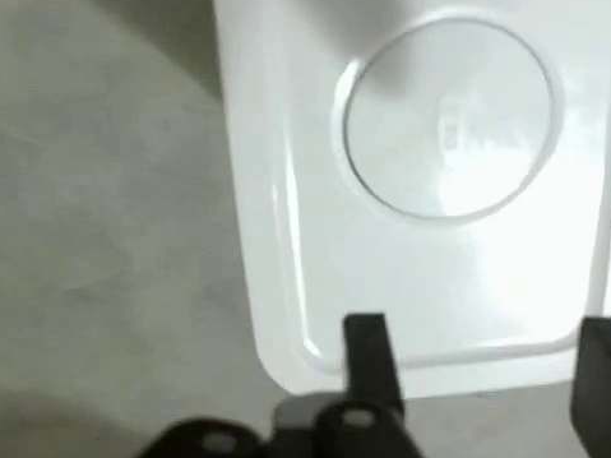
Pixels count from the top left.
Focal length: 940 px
1. open gripper how much for the round button at pixel (449, 120)?
52 millimetres.
